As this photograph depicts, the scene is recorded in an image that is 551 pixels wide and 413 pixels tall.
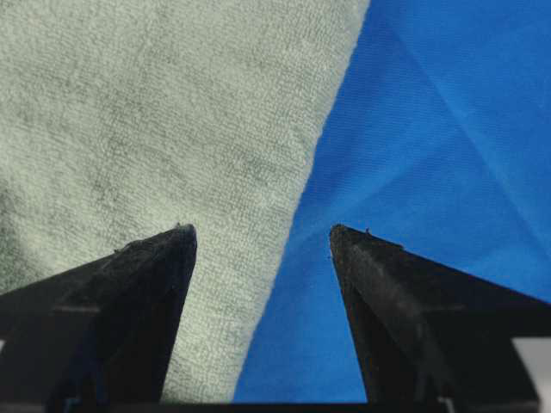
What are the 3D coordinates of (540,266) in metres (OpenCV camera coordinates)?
(0.148, 0.029, 0.309)

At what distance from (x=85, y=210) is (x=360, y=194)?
14.1 cm

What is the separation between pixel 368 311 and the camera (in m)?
0.129

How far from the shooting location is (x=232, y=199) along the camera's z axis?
0.256 m

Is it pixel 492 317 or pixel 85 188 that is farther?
pixel 85 188

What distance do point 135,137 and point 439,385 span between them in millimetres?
212

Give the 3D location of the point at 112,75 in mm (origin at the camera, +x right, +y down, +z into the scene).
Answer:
(-76, -67, 267)

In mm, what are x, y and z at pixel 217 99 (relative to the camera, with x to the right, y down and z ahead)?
(-25, -54, 260)

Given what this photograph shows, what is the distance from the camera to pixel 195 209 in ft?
0.841

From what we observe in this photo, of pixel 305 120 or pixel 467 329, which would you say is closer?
pixel 467 329

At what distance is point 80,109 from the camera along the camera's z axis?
26.6 centimetres

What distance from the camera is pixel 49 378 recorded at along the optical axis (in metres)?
0.077

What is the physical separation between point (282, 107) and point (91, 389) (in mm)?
192

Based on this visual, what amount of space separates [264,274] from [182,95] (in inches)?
3.64

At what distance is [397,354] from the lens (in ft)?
0.397

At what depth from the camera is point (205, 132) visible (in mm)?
260

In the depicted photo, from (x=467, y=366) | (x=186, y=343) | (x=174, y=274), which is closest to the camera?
(x=467, y=366)

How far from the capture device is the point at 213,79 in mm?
261

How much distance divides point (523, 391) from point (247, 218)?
18.6 cm

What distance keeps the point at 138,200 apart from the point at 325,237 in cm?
10.1

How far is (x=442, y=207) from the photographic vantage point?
30.6 cm

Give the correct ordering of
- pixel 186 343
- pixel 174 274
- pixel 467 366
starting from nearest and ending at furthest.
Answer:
pixel 467 366 → pixel 174 274 → pixel 186 343

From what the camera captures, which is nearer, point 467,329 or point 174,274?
point 467,329
